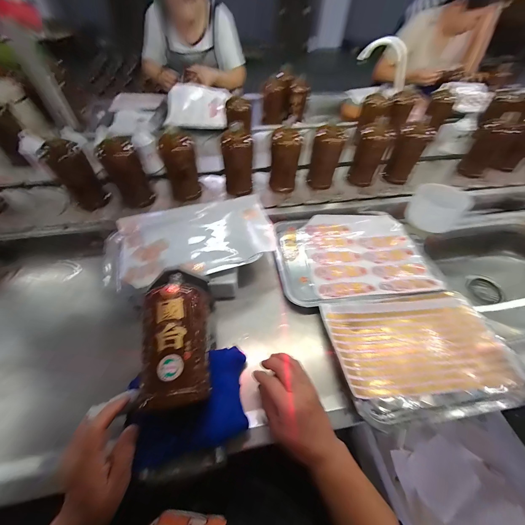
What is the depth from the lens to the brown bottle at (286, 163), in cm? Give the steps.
Opposite edges: (288, 126), (279, 193)
True size across the line of sight ≈ 18.1 cm
Apparent size = √((288 - 279)² + (193 - 126)²) = 68 px
Focal length ≈ 240 px
Depth = focal length × true size / apparent size = 240 × 18.1 / 68 = 63.9 cm
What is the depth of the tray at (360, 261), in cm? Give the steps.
Opposite edges: (284, 295), (441, 276)
True size across the line of sight ≈ 37.6 cm
Apparent size = √((441 - 284)² + (295 - 276)²) = 158 px
Depth = focal length × true size / apparent size = 240 × 37.6 / 158 = 57.1 cm
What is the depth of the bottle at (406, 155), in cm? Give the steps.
Opposite edges: (427, 119), (387, 181)
True size across the line of sight ≈ 21.8 cm
Apparent size = √((427 - 387)² + (181 - 119)²) = 74 px
Depth = focal length × true size / apparent size = 240 × 21.8 / 74 = 70.7 cm
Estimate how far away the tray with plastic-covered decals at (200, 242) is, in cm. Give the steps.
Opposite edges: (104, 259), (271, 223)
True size across the line of sight ≈ 37.6 cm
Apparent size = √((271 - 104)² + (259 - 223)²) = 171 px
Depth = focal length × true size / apparent size = 240 × 37.6 / 171 = 52.8 cm
